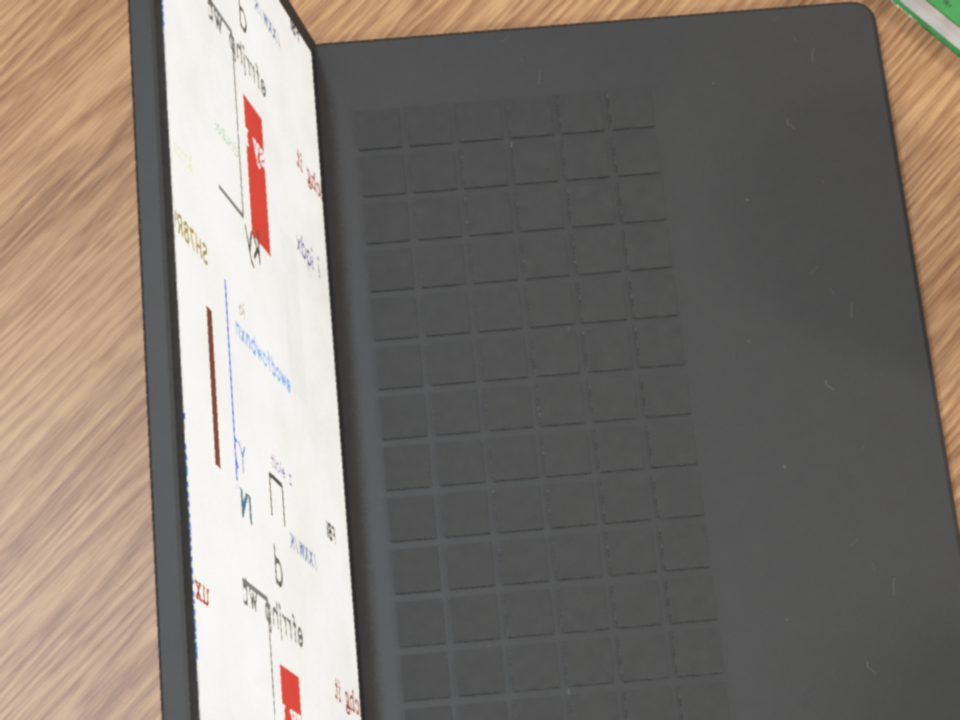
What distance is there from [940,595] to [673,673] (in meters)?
0.098

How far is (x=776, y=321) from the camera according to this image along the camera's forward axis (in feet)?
2.935

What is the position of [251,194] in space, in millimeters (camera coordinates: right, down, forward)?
(-74, -54, 799)

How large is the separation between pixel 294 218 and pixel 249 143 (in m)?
0.053

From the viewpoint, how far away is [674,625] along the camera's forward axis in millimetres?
856

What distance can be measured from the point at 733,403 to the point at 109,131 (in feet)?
0.847

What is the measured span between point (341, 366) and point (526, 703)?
0.460 ft

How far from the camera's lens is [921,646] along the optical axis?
2.801ft

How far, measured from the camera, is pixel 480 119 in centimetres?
92.1

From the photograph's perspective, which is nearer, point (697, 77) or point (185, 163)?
point (185, 163)

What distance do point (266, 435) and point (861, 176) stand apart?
0.270m

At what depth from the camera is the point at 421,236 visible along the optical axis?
2.967ft

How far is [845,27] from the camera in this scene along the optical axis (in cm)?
93.6

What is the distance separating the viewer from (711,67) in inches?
36.60

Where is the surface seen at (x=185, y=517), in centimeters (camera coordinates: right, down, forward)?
(-8.1, 4.3, 67.3)

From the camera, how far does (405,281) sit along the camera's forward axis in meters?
0.898

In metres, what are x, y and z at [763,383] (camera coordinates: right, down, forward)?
(0.102, 0.008, 0.887)

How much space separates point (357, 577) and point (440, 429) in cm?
6.2

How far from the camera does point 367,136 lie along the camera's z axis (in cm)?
91.8
